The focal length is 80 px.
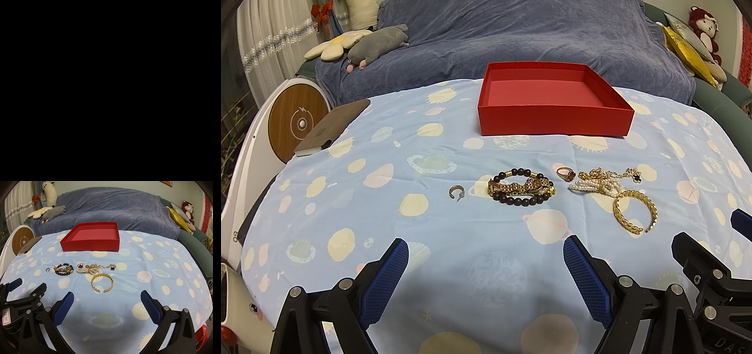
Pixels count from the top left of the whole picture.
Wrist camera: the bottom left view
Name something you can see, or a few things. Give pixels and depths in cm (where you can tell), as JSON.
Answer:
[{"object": "small silver ring", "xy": [47, 269]}, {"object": "brown flat case", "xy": [30, 244]}, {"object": "gold cuff bangle", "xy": [102, 283]}, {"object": "gold chain", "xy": [63, 269]}, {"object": "red-stone ring", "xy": [80, 265]}, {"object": "empty red box", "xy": [90, 245], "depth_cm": 29.5}]

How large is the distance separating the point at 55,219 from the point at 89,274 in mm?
1153

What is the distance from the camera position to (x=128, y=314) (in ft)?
0.51

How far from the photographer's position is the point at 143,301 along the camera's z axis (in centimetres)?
10.0

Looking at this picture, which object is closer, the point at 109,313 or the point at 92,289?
the point at 109,313

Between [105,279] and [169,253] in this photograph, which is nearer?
[105,279]

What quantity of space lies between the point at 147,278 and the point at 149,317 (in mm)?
117

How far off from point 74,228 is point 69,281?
0.33 m

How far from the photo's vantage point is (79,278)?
0.732 feet

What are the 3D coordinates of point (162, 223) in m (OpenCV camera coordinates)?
(0.735, -0.577, 0.767)

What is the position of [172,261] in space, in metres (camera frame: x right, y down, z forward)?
(0.293, -0.024, 0.279)

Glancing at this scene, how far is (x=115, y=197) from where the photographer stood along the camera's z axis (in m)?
0.93

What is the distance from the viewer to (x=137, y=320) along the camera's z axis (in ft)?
0.47

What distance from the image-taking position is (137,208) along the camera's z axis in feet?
3.13

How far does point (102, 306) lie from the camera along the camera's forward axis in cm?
17.2

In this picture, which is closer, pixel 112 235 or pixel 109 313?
pixel 109 313

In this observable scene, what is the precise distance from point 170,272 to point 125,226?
73.9 cm

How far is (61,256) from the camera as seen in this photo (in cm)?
29.5
